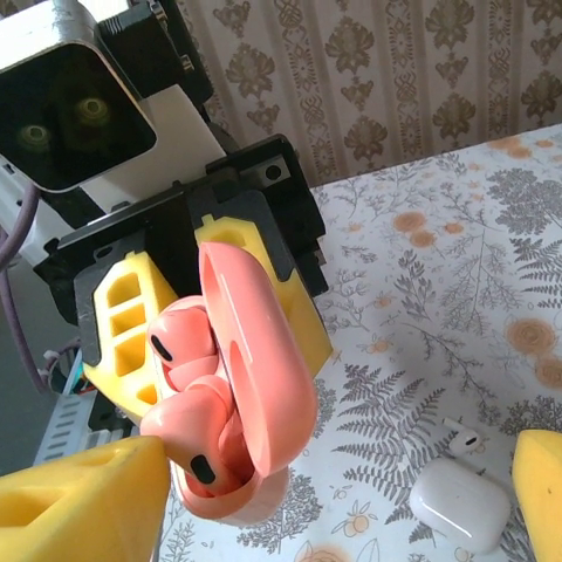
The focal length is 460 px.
### Splitting the photo into two halves along a vertical line through the gripper, is the white earbud near [465, 443] missing from the left or right part?
left

### When listing objects in order starting from the image's left edge, does the white earbud near [465, 443] come before or after the gripper?
after

